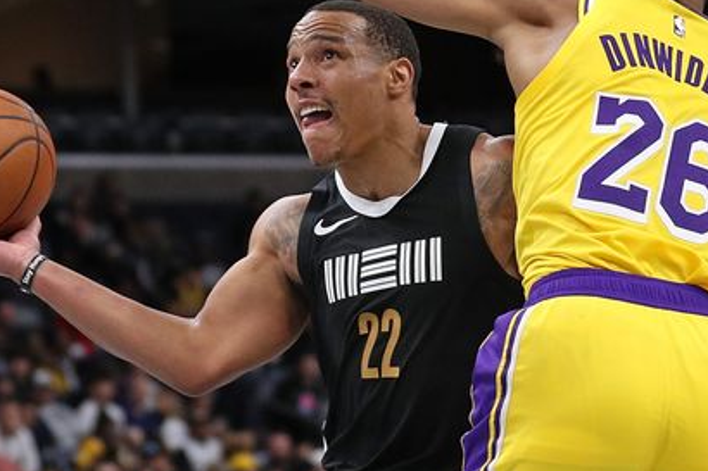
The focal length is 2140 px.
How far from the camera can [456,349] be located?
14.8 feet

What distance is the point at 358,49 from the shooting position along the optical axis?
180 inches

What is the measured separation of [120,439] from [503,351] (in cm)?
1116

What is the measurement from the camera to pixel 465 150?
469 centimetres

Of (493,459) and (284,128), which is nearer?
(493,459)

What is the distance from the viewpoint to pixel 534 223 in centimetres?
399

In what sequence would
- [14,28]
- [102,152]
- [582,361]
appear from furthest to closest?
[14,28]
[102,152]
[582,361]

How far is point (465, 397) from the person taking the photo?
14.9ft

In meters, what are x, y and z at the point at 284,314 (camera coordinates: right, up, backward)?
(-0.16, -0.18, -4.79)

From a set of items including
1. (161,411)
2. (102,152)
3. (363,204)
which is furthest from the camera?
(102,152)

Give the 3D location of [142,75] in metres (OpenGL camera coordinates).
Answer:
(-2.74, 2.08, -27.77)

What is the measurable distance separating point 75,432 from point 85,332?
10936 mm

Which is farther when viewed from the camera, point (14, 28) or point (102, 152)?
point (14, 28)

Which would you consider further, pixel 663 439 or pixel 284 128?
pixel 284 128

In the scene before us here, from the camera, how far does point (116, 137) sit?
2331 cm

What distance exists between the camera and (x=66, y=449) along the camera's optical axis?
15174mm

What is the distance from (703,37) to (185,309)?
14.8 meters

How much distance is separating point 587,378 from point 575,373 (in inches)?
0.9

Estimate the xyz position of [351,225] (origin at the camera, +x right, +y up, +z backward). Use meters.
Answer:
(-0.01, 0.02, -4.67)

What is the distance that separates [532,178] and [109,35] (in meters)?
23.6

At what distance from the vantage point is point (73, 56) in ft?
89.3

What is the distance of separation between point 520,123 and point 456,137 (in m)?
0.67

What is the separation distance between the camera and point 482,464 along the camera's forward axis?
394 centimetres
